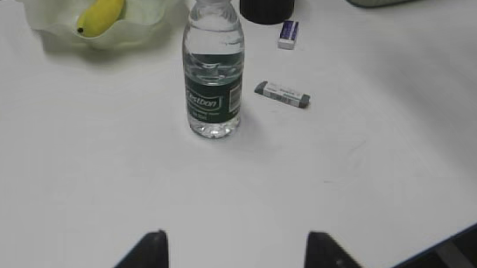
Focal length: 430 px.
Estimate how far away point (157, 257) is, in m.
0.10
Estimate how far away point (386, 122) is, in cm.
47.7
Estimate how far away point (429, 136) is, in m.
0.46
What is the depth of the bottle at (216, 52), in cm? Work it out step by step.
Real size ≈ 5.4 cm
Edge pixels: (183, 52), (244, 52)
Size in the image = 244 − 183 = 61 px
Depth = focal length × real size ÷ size in the image = 430 × 5.4 ÷ 61 = 38.1 cm
